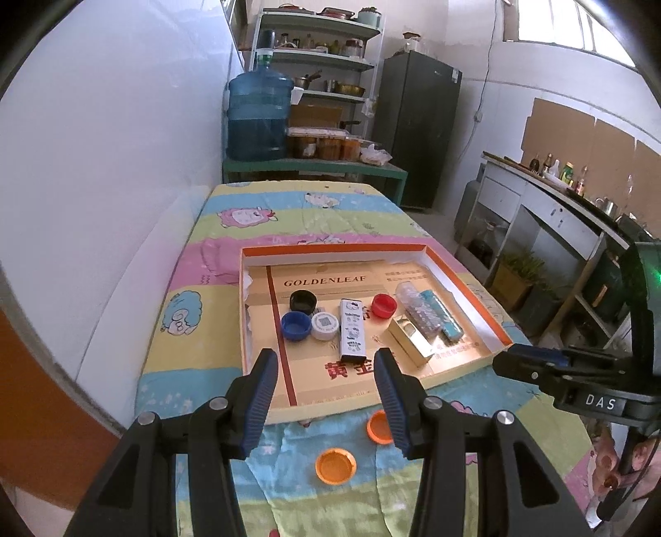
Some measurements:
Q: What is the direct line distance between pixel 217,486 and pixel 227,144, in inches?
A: 43.4
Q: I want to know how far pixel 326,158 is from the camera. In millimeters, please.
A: 1018
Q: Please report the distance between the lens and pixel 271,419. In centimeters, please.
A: 17.4
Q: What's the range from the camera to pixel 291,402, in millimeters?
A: 204
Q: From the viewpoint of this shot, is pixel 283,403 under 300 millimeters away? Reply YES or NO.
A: YES.
